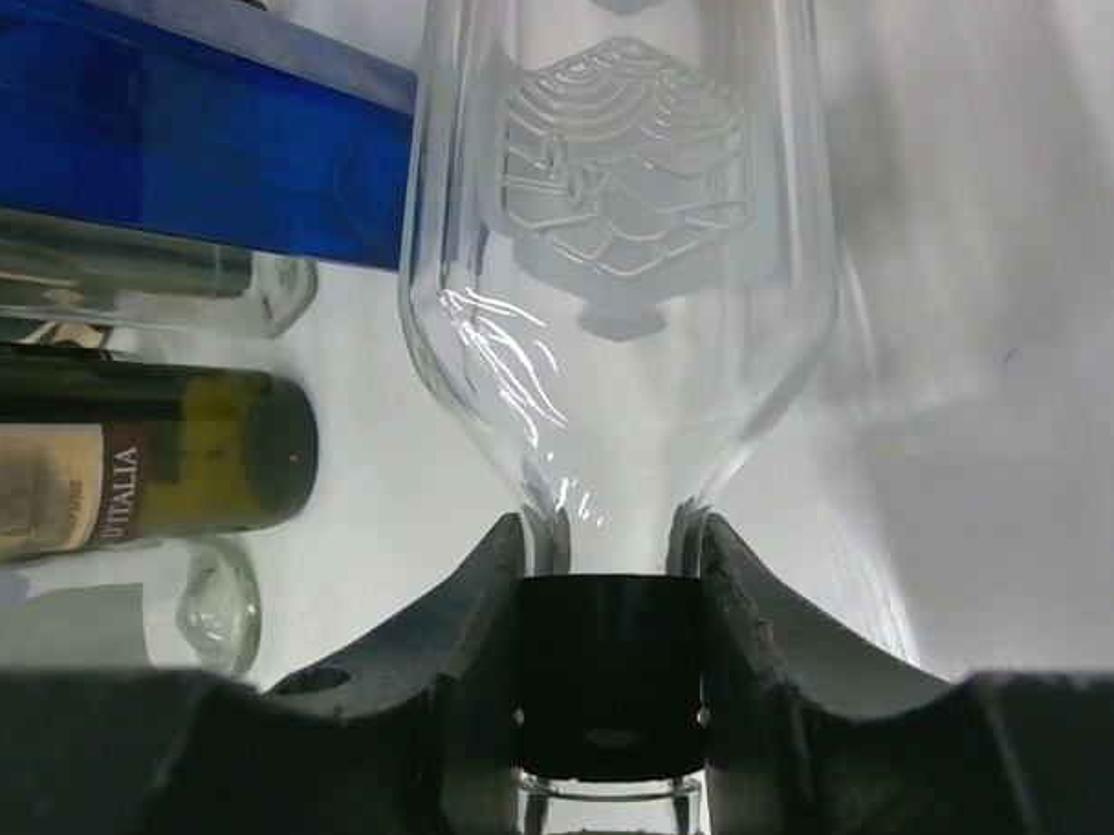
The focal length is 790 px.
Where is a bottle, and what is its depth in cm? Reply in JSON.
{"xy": [30, 449], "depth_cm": 26.7}
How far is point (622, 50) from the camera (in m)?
0.152
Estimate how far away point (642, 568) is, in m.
0.127
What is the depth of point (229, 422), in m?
0.322
